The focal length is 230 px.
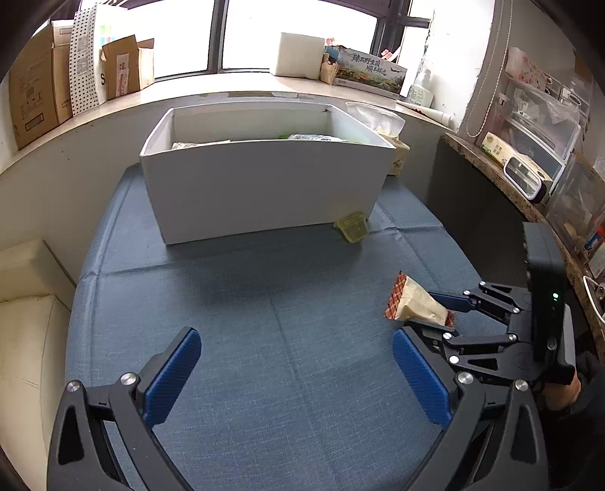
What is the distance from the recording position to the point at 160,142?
22.9cm

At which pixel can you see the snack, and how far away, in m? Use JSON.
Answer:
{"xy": [414, 304], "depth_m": 0.203}

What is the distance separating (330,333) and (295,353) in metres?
0.039

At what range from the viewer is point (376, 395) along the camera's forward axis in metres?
0.178

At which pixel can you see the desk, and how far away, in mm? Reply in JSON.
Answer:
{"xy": [265, 302], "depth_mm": 225}

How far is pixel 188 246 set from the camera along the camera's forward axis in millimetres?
255

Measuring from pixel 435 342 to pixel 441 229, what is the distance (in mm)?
264

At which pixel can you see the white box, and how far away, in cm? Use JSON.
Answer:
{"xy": [265, 196], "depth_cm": 24.7}

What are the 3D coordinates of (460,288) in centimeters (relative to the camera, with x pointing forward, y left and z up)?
(27.6, -23.4, -3.8)

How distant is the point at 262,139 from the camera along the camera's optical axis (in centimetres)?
37.4

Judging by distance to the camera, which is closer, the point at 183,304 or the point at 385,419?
the point at 385,419

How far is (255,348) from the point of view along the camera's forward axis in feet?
0.636

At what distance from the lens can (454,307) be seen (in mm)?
204

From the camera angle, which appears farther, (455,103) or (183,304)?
(455,103)

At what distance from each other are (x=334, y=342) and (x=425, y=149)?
656 mm

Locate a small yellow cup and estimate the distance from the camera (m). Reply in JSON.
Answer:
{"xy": [354, 226], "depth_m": 0.288}

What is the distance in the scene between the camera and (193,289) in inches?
8.69

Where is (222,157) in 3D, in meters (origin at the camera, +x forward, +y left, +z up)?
(0.194, 0.071, 0.098)

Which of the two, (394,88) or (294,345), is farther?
(394,88)

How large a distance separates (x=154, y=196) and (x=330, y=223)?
0.732ft

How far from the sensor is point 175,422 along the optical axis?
137 millimetres
